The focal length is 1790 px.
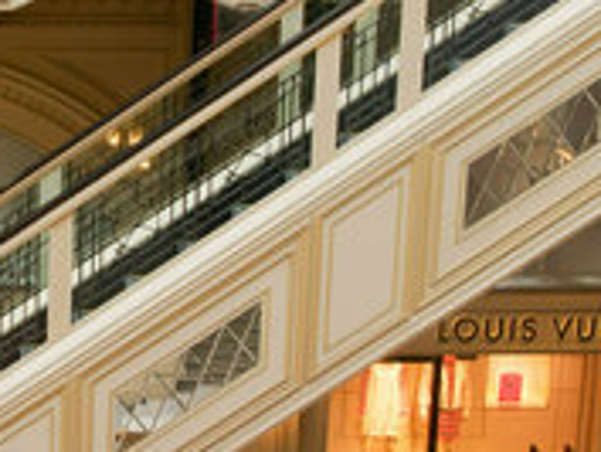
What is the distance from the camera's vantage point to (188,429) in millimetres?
6937

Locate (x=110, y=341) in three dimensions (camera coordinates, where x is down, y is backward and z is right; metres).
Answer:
(0.44, -6.77, -0.72)

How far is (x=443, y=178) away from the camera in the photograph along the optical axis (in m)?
7.02

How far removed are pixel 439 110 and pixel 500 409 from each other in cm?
446

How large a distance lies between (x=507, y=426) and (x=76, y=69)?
3.57 metres

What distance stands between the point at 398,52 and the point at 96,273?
1442mm

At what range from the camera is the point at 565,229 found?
719 centimetres

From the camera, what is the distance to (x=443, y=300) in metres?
7.10

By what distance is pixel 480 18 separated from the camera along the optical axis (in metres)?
7.22

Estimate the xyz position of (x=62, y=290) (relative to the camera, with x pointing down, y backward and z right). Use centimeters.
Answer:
(25, -683, -91)

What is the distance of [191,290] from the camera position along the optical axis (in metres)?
6.80

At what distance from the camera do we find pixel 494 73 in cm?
699

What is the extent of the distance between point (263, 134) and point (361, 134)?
1.37 ft

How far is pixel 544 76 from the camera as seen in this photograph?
707 centimetres

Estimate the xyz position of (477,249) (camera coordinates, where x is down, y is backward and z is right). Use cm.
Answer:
(9, -710, 67)

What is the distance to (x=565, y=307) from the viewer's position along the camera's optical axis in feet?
34.8
